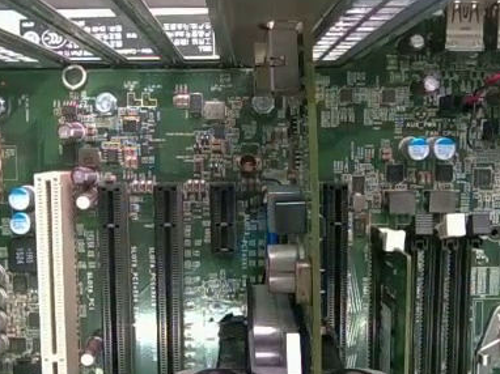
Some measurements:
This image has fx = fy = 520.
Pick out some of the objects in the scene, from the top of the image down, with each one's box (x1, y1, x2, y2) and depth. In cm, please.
- blue capacitor: [399, 137, 431, 161], 18.4 cm
- black PCIe slot: [209, 183, 237, 255], 18.5 cm
- black PCIe slot: [321, 183, 348, 350], 18.5 cm
- blue capacitor: [8, 186, 35, 212], 18.5 cm
- blue capacitor: [9, 212, 34, 235], 18.5 cm

